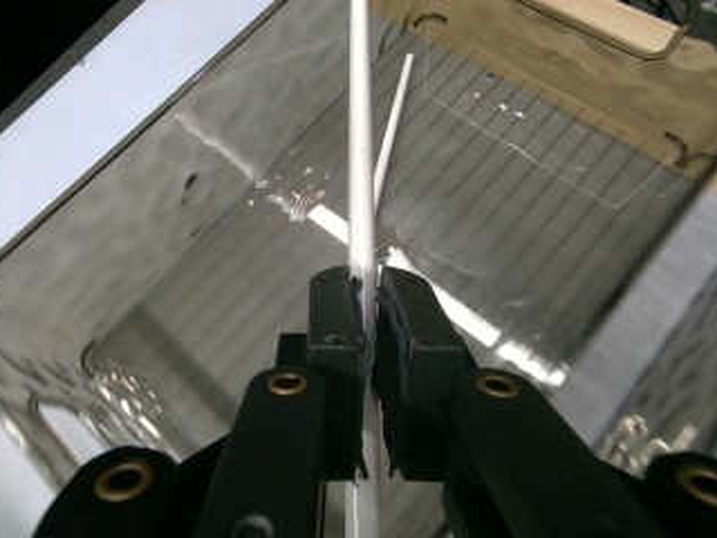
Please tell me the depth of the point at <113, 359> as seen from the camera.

~214 millimetres

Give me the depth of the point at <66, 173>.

~253 millimetres

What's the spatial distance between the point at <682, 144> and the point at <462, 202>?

~100 millimetres

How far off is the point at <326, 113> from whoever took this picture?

~248 millimetres

